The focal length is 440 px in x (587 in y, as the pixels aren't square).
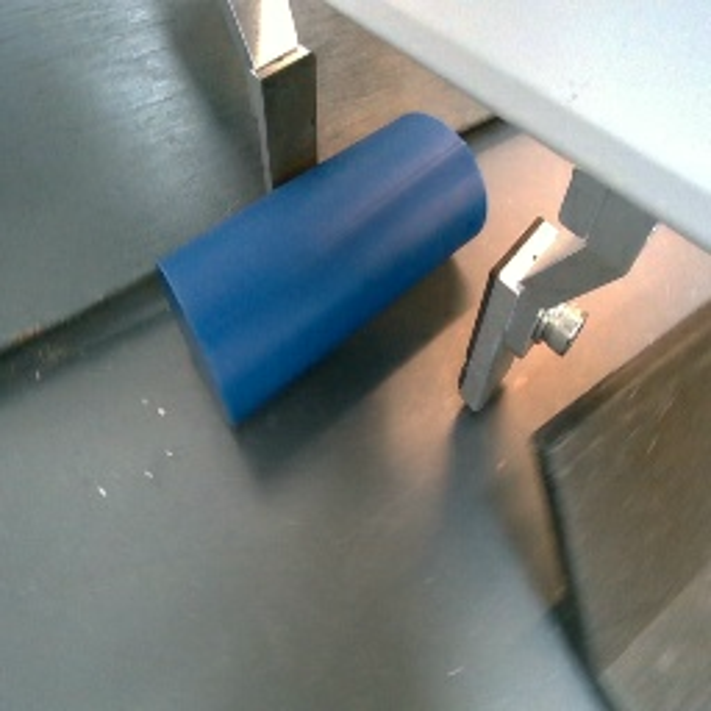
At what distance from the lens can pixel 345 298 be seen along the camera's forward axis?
0.442 ft

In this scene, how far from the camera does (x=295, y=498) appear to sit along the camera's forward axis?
12.3 cm

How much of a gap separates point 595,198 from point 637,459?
0.138ft

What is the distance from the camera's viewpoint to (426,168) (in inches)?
5.47

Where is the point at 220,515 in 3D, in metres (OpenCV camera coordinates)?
(-0.035, 0.033, 0.121)

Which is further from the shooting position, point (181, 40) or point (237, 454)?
point (181, 40)

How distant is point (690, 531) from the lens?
0.098 meters

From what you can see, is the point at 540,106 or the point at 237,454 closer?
the point at 540,106

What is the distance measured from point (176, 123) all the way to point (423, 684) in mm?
161

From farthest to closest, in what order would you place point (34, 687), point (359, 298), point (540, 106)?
point (359, 298), point (34, 687), point (540, 106)

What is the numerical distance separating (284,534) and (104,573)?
4.8 centimetres

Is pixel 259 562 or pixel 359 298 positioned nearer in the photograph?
pixel 259 562

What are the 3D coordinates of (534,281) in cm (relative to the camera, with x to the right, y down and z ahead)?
(4.6, -1.4, 10.7)

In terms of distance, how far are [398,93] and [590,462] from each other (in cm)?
14.9

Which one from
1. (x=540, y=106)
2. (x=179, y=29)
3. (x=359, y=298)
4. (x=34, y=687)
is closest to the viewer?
(x=540, y=106)

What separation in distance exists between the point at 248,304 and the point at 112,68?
97 millimetres

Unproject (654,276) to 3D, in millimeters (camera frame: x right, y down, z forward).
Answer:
(113, -23, 159)

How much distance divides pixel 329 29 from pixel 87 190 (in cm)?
10.7

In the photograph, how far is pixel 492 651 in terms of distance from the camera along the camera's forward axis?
0.328 ft

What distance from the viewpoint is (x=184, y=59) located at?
0.538 ft

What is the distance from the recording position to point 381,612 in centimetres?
10.6

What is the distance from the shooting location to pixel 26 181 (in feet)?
0.488

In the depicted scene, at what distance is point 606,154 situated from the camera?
0.198 feet
